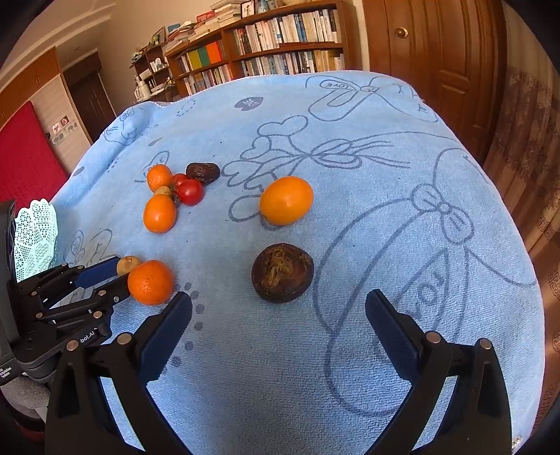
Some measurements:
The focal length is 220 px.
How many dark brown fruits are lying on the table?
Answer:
Two dark fruits
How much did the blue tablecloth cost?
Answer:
I can't tell its price from a photo.
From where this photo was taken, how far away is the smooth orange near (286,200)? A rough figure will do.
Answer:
Approx. 160 millimeters
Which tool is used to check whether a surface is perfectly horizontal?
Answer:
A spirit level
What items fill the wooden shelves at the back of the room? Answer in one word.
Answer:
Books
